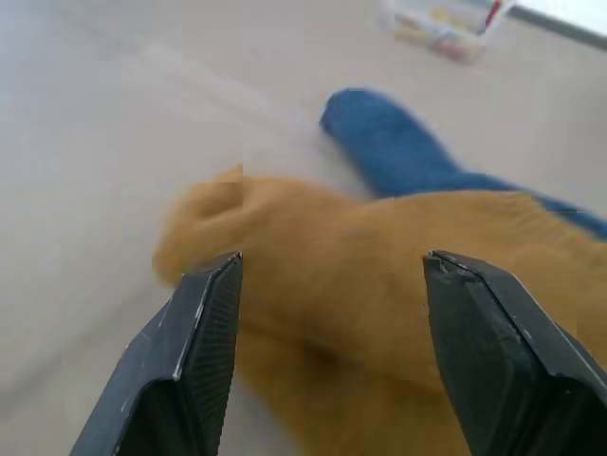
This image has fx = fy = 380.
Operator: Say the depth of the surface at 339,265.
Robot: ~0.107 meters
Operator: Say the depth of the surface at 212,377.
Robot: ~0.070 meters
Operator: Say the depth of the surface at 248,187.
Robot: ~0.127 meters
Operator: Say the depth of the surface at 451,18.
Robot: ~0.375 meters
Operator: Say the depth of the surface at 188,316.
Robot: ~0.068 meters
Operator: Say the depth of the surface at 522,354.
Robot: ~0.060 meters
